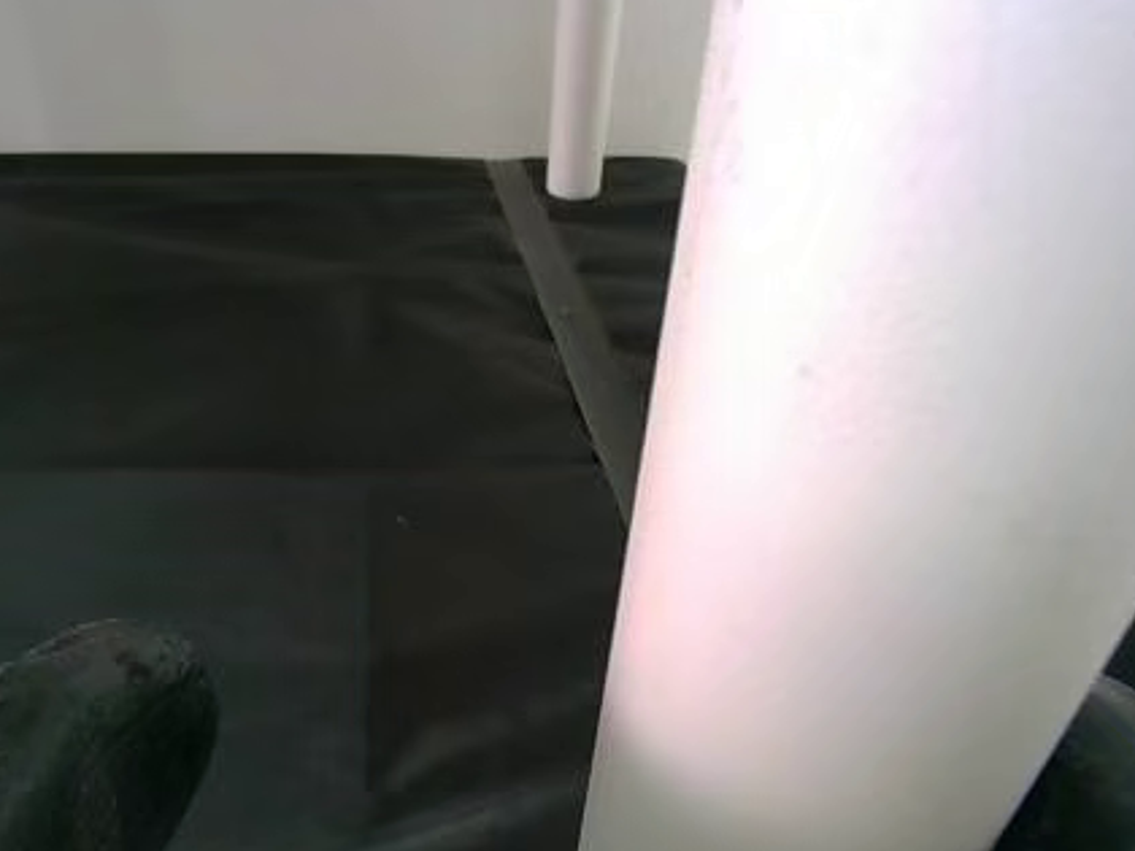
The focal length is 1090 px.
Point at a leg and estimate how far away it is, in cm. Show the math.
Location: (820, 525)
Edge pixels: (630, 530), (1134, 611)
Size in the image = sqrt((1134 - 630)**2 + (611 - 530)**2) = 510 px
Real size ~ 2.9 cm
Depth = focal length * real size / size in the image = 1090 * 2.9 / 510 = 6.2 cm
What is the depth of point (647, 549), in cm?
7.1
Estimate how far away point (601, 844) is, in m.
0.082
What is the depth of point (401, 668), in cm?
23.6
